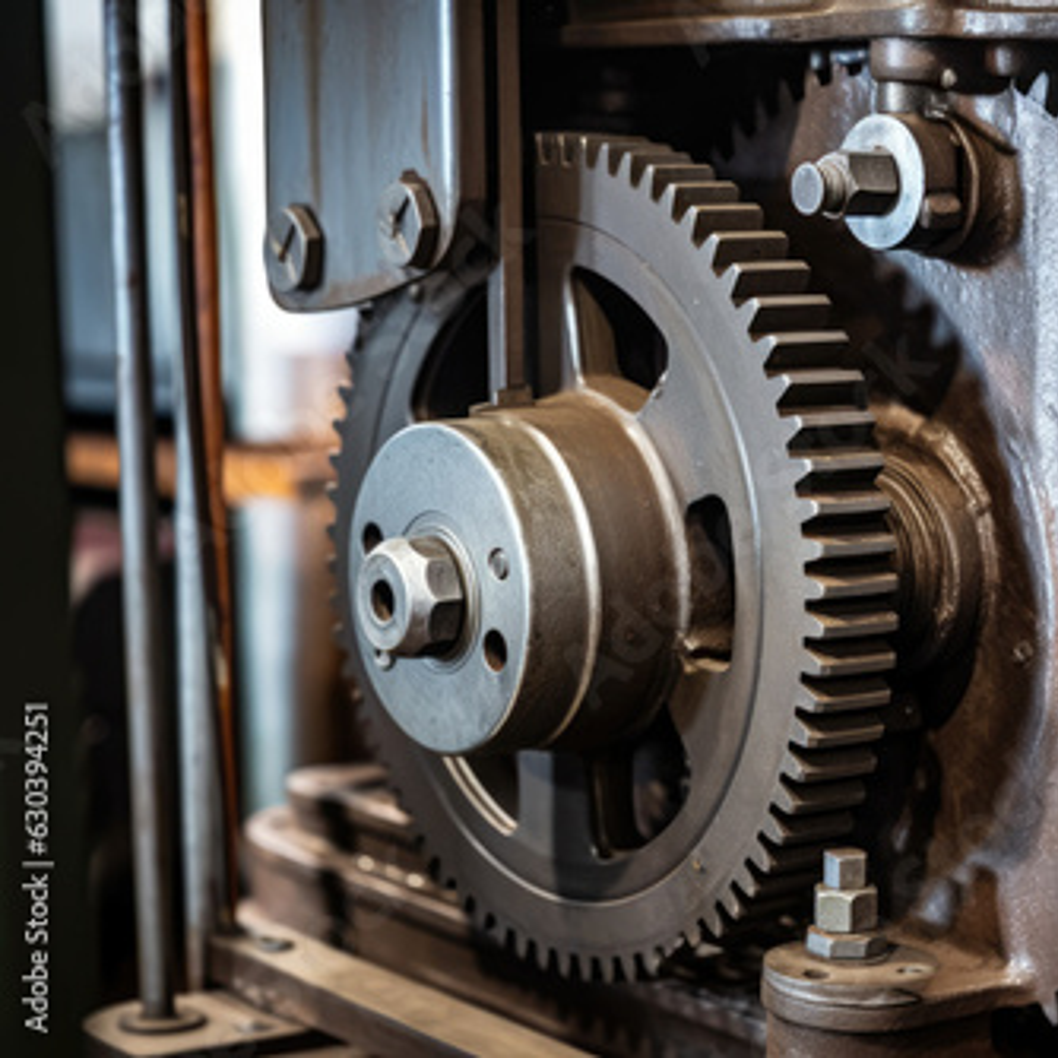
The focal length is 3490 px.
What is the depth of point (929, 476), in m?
1.634
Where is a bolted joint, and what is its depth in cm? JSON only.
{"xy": [898, 185], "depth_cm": 156.6}
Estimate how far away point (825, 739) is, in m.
1.581
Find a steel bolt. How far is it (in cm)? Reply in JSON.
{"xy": [410, 597], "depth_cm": 162.4}
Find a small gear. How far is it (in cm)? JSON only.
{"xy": [745, 502], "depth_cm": 160.6}
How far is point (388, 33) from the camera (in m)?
1.727
